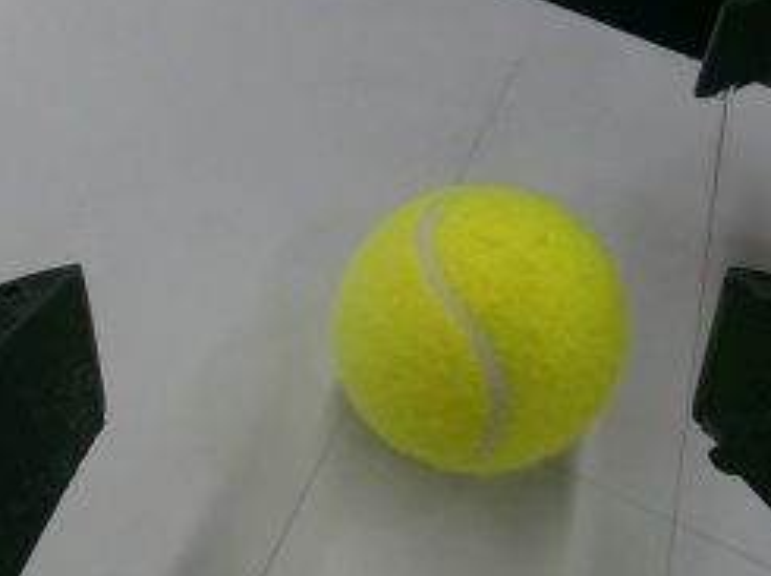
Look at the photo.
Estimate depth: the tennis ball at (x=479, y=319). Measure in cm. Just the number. 13.1
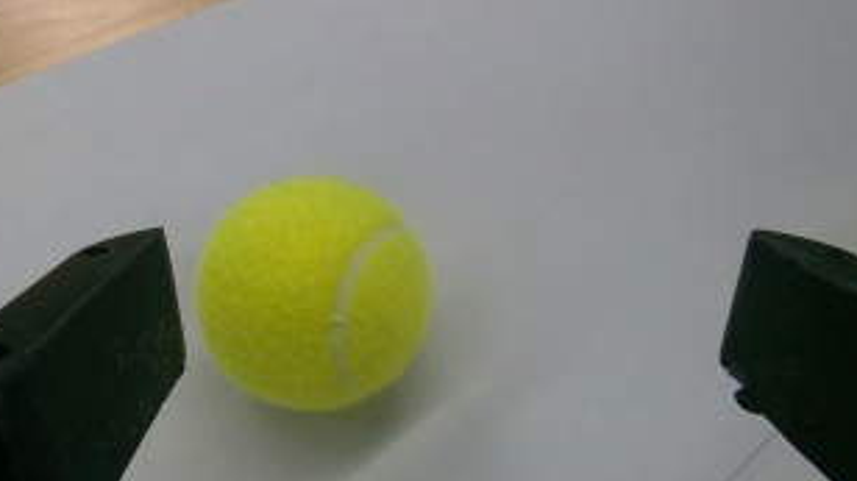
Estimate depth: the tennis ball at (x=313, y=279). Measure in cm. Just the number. 14.4
